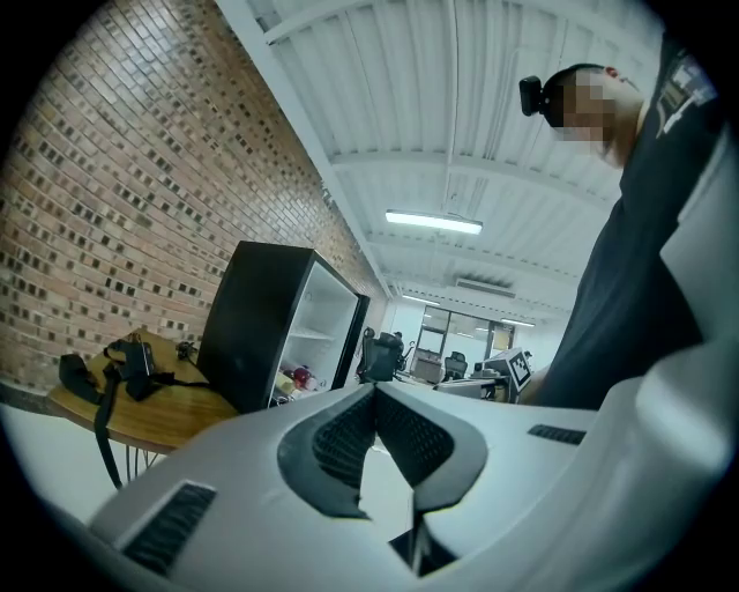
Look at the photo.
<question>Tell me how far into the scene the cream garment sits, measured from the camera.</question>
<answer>The camera can't see the cream garment from here.</answer>
<question>please estimate depth for point (247, 347)</question>
<answer>408mm</answer>
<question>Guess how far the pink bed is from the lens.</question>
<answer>I can't spot any pink bed.</answer>
<question>Point (410, 429) vs point (392, 304): is the first one nearer the camera?</question>
<answer>yes</answer>
<question>Locate the open black mini fridge and estimate the distance from the camera (mm).</question>
<answer>(271, 324), 413mm</answer>
